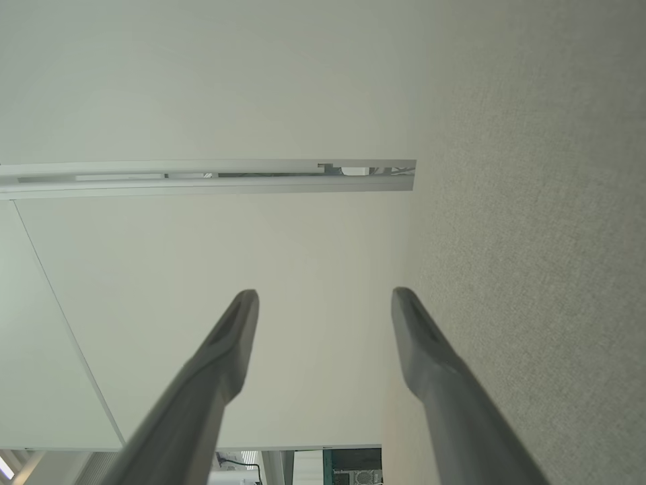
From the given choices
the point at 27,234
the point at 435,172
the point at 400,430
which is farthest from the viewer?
the point at 27,234

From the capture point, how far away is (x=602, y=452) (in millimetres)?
148

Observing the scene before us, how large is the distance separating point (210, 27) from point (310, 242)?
444 mm

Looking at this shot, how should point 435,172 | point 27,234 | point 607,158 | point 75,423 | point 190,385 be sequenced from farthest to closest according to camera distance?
point 75,423, point 27,234, point 435,172, point 607,158, point 190,385

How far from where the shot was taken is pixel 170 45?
0.627 meters

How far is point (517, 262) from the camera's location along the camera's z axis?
0.210 metres

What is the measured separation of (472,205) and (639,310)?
15.2cm

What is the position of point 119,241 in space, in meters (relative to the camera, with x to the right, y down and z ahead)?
(-0.481, -0.002, 0.781)

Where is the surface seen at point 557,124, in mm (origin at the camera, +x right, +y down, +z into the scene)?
(125, -63, 180)

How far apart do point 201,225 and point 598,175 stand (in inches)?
28.46

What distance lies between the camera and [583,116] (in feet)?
0.529

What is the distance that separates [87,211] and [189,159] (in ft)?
0.900

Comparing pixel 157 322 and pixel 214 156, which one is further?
pixel 157 322

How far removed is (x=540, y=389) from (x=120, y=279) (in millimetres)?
897

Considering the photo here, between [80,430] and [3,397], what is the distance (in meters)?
0.239

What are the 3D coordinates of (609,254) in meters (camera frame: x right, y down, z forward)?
(0.128, 0.005, 0.146)

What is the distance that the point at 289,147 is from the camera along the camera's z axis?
27.73 inches

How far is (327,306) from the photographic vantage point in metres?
0.832

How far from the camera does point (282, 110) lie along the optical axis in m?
0.671

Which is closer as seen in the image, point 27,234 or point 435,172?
point 435,172

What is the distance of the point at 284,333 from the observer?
864mm

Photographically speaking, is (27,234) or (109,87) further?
(27,234)

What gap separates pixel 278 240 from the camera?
2.533 ft
